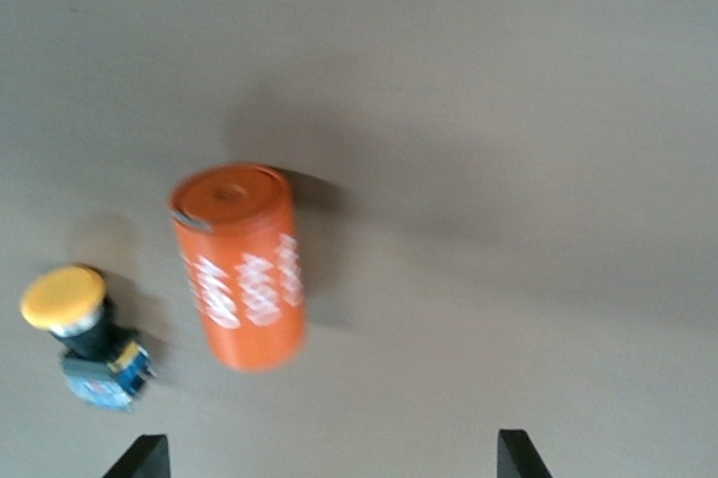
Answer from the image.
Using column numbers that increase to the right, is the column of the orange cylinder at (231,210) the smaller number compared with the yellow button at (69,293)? no
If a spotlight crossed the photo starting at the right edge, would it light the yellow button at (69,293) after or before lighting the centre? after
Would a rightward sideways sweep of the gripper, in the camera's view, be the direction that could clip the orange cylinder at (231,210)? no
